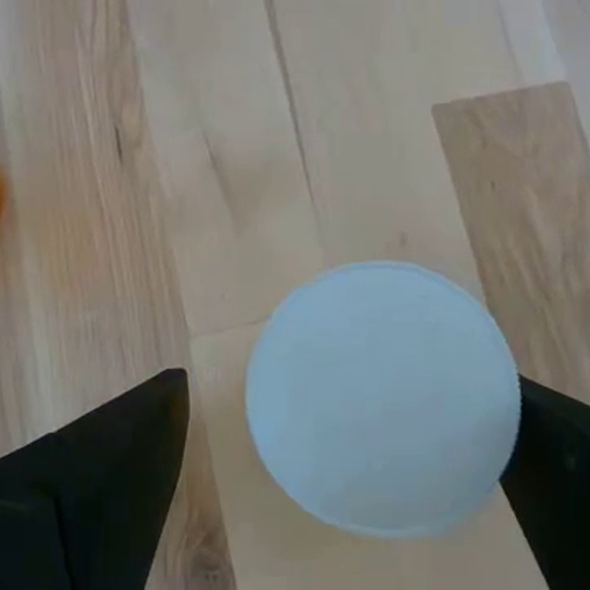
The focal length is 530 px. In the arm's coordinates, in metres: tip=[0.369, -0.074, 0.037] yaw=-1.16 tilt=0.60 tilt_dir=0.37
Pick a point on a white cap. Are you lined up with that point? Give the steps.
White cap: pixel (382, 382)
Going straight down, the gripper lands at: (339, 392)
Gap right in the image ≈ 0.004 m
Gap up in the image ≈ 0.000 m
Image right, in the arm's axes = (cos(yaw), sin(yaw)) = (cos(-1.16), sin(-1.16)) = (0.399, -0.917)
Image up, in the arm's axes = (-sin(yaw), cos(yaw)) = (0.917, 0.399)
Move = gap right * image right + gap up * image up = 0.004 * (0.399, -0.917) + 0.000 * (0.917, 0.399) = (0.002, -0.004) m
Goal = tip + move = (0.369, -0.074) + (0.002, -0.004) = (0.371, -0.078) m
Length of the move = sqrt(0.002^2 + (-0.004)^2) = 0.004 m
Lined up (within 0.02 m)? 0.004 < 0.02, so yes
